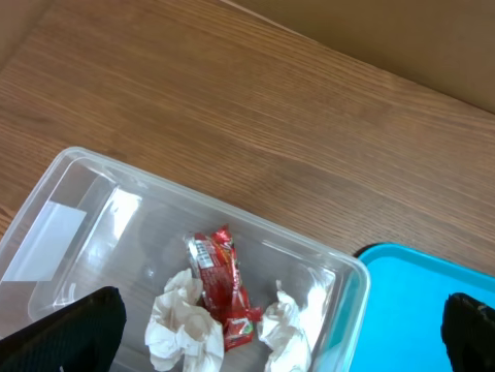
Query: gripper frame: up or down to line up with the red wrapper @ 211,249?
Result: down
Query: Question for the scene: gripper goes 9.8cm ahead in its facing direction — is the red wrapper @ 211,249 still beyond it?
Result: yes
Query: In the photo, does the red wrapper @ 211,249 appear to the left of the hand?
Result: yes
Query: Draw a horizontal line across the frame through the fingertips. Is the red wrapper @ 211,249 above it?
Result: yes
